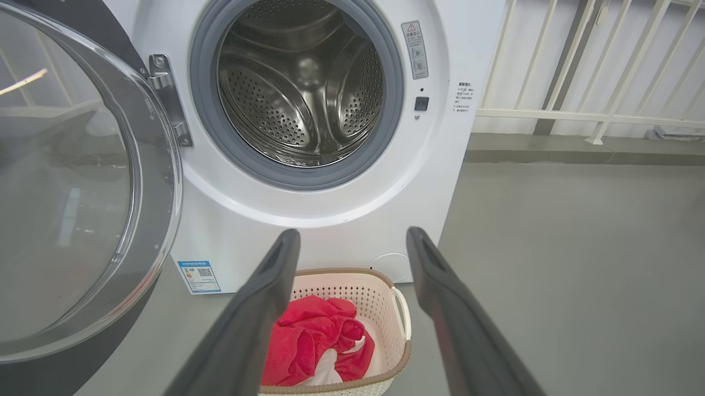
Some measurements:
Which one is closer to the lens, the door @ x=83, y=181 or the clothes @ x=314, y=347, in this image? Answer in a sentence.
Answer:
Between the door @ x=83, y=181 and the clothes @ x=314, y=347, the lens is nearest to the door.
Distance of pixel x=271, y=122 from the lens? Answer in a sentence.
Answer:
The z-distance from the camera to pixel x=271, y=122 is 0.743 m.
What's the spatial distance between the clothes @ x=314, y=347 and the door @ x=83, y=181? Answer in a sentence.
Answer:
The distance of the clothes @ x=314, y=347 from the door @ x=83, y=181 is about 0.372 m.
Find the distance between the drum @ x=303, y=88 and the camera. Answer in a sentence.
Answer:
Seen from the camera, the drum @ x=303, y=88 lies at a depth of 0.705 m.
